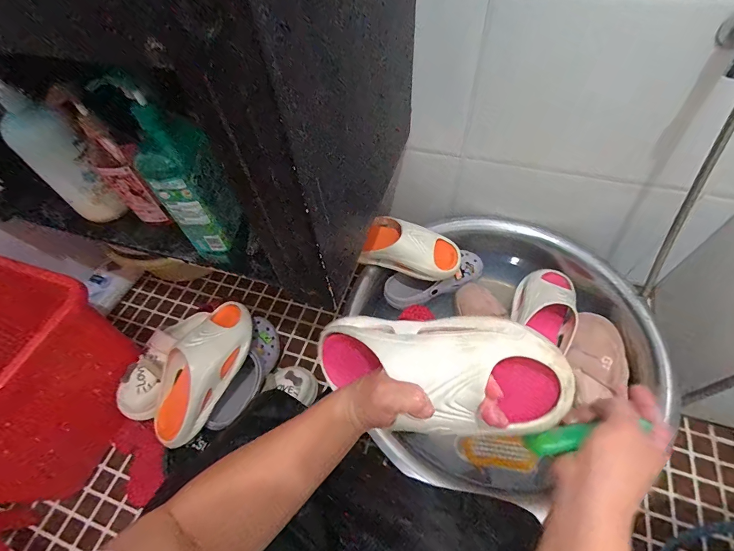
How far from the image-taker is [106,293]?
96.5cm

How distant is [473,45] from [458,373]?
55.5 centimetres

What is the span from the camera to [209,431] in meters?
0.654

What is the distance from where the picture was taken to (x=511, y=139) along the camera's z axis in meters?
0.713

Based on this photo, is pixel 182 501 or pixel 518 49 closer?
pixel 182 501

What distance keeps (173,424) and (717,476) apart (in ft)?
3.412

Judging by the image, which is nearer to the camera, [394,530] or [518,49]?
[394,530]

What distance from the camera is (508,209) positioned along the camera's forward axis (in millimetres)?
831

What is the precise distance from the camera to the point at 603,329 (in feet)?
2.385

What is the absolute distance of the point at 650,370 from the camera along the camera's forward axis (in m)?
0.659

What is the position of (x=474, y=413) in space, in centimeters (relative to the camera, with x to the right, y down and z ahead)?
(9.4, 12.1, 31.2)

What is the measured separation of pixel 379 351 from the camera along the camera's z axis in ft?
1.078

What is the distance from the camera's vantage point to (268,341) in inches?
30.73

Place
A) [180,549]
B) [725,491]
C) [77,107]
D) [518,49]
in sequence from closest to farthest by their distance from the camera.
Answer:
1. [180,549]
2. [77,107]
3. [518,49]
4. [725,491]

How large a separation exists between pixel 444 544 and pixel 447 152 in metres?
0.664

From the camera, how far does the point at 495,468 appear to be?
0.635m

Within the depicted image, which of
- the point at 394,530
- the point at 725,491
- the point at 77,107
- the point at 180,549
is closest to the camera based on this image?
the point at 180,549

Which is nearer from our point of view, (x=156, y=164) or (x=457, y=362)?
(x=457, y=362)

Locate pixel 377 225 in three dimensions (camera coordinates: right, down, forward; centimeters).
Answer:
(2.6, -11.7, 83.0)

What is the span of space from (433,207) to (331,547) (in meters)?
0.685

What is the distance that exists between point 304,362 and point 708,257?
87.5 centimetres

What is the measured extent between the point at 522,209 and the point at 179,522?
82.1 cm

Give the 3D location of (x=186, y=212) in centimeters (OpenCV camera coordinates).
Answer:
(-24.2, -8.4, 47.7)
